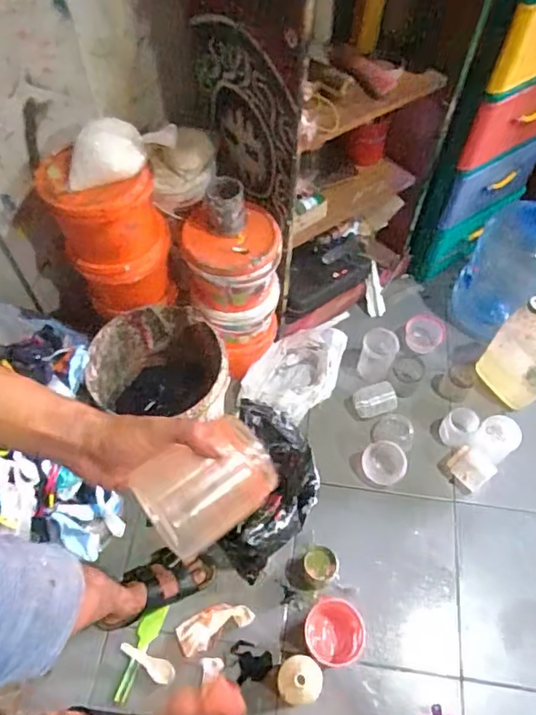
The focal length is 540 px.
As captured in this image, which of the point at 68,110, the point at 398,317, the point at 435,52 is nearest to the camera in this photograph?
the point at 68,110

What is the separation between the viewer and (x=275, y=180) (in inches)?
46.71

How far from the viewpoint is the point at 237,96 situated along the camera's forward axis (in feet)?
3.667

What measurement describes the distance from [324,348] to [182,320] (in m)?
0.441

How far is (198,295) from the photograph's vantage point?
1.289 meters

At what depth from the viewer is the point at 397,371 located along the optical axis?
154.9 cm

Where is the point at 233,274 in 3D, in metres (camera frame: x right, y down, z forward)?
(-0.074, -0.178, 1.161)

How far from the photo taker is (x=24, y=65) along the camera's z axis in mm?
971

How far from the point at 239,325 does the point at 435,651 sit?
2.891ft

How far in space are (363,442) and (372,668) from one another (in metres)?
0.532

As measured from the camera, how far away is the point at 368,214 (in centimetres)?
160.1

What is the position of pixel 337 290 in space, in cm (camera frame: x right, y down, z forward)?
(20.5, -19.9, 160.5)

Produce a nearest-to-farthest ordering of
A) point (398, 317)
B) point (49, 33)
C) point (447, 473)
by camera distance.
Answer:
1. point (49, 33)
2. point (447, 473)
3. point (398, 317)

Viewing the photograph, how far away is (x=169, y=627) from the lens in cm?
125.0

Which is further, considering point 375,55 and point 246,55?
point 375,55

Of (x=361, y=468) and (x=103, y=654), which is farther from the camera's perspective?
(x=361, y=468)

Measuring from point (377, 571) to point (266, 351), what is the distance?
0.649 meters

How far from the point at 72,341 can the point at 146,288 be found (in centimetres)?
20.6

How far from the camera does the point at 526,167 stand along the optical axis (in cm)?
157.0

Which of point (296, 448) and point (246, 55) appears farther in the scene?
point (296, 448)

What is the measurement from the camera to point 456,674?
1.207 m

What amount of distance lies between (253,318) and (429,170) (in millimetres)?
655

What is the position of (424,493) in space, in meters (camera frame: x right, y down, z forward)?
(0.405, 0.352, 1.409)
